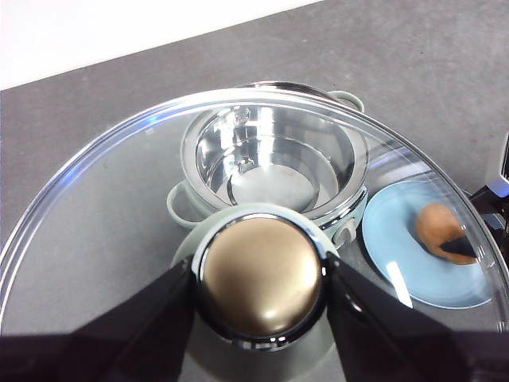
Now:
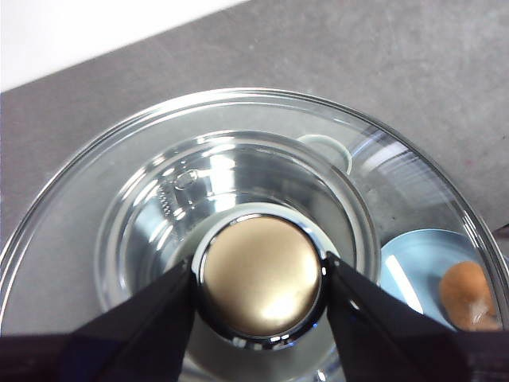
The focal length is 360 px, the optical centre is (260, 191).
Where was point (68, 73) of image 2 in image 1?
[162, 49]
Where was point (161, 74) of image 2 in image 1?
[231, 55]
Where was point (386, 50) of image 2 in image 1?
[419, 50]
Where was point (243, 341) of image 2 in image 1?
moved
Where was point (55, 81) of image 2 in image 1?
[151, 54]
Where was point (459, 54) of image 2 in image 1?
[484, 58]
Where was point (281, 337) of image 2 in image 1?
moved
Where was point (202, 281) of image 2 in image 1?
moved
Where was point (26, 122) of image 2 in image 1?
[129, 80]
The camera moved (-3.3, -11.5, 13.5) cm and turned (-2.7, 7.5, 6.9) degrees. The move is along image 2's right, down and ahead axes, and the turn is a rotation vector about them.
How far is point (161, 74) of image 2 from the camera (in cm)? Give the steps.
In image 1: (231, 55)
Lens distortion: small
Without the rotation = (231, 55) rotated by (2.7, -7.5, -6.9) degrees = (164, 40)
Disparity in y = 40 − 74 = -34 px
Pixels from centre = 40 − 191 = -151 px
Depth = (focal length × move down − pixels from centre × move ahead) ÷ disparity = (360 × (-11.5) − (-151) × 13.5) ÷ (-34) = (-4140 − (-2038.5)) ÷ (-34) = -2101.5 ÷ (-34) = 61.8 cm
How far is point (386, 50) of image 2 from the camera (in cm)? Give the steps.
In image 1: (419, 50)
Lens distortion: small
Without the rotation = (419, 50) rotated by (2.7, -7.5, -6.9) degrees = (350, 22)
Disparity in x = 350 − 386 = -36 px
Pixels from centre = 350 − 260 = 90 px
Depth = (focal length × move right − pixels from centre × move ahead) ÷ disparity = (360 × (-3.3) − 90 × 13.5) ÷ (-36) = (-1188 − 1215) ÷ (-36) = -2403 ÷ (-36) = 66.8 cm
